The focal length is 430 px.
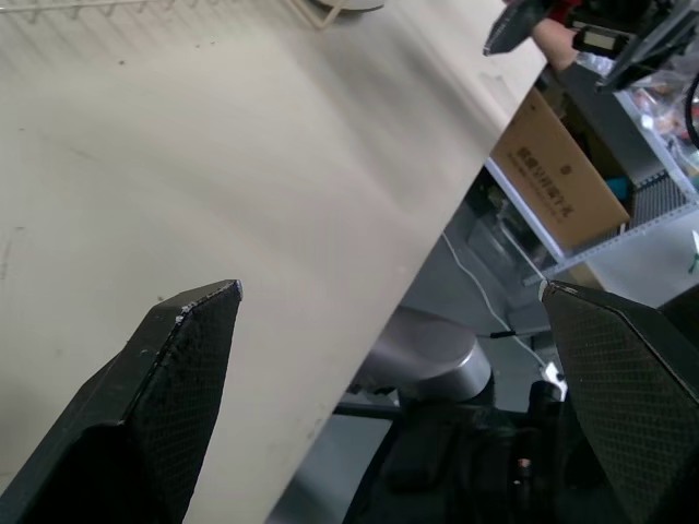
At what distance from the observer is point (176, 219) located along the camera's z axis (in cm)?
14.9

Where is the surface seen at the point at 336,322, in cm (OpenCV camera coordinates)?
(-0.6, 2.5, 17.7)

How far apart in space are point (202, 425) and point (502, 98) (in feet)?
1.489

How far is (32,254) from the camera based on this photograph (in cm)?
11.7

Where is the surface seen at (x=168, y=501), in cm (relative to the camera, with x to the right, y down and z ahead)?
(-2.8, 3.7, 6.5)

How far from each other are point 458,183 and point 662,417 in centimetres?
25.0

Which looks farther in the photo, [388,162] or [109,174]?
[388,162]

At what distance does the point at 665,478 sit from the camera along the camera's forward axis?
6.3 centimetres

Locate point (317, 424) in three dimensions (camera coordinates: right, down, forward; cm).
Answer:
(-1.2, 5.8, 15.1)

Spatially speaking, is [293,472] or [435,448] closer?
[293,472]

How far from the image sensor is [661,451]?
63 mm

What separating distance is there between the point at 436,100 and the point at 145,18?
21.7 centimetres

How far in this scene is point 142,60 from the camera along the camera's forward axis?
0.172 meters

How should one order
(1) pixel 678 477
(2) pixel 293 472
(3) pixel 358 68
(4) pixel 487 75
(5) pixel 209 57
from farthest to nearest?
(4) pixel 487 75 > (3) pixel 358 68 > (5) pixel 209 57 > (2) pixel 293 472 > (1) pixel 678 477

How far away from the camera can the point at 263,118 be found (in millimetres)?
203

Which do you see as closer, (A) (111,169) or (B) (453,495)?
(A) (111,169)

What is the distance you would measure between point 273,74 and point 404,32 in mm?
180

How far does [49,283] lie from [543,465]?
1.070 ft

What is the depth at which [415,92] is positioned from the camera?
0.316m

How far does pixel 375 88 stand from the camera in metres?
0.281

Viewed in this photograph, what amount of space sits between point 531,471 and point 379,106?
27.8 centimetres

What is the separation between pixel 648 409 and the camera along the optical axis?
65mm

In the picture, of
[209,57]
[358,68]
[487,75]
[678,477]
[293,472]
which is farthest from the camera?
[487,75]
